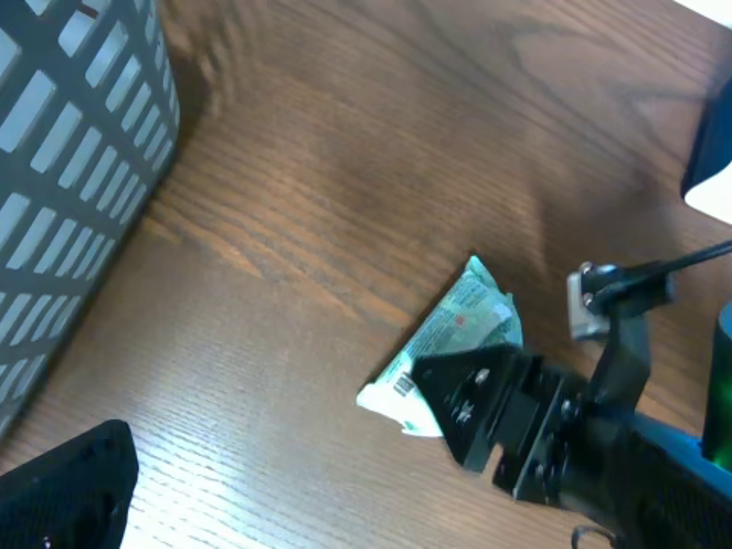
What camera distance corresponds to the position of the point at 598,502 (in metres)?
0.221

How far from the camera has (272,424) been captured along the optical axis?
33.0 cm

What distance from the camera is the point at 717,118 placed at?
385 mm

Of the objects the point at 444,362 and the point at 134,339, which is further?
the point at 134,339

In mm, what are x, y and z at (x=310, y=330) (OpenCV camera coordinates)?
(-38, 38, 341)

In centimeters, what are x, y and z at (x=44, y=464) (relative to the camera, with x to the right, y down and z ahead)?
(-4.9, 2.9, 7.5)

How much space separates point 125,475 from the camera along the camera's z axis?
98mm

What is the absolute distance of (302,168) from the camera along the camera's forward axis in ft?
1.156

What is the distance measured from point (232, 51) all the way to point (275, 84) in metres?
0.039

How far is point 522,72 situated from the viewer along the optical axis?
0.386m

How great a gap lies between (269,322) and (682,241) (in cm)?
32.7

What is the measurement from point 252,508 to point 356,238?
0.193m

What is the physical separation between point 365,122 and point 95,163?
8.00 inches

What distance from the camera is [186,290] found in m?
0.332

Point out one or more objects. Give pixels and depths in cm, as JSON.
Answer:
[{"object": "packet", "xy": [464, 319], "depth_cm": 32.1}]

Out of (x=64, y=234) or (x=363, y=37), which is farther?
(x=363, y=37)

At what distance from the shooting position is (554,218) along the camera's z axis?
0.376m
